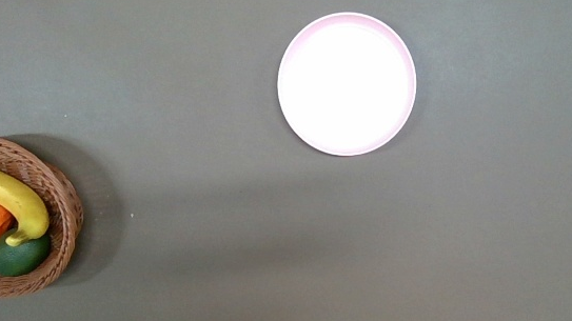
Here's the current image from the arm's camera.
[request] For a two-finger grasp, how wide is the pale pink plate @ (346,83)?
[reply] 0.198 metres
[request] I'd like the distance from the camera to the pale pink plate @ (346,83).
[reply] 0.589 metres
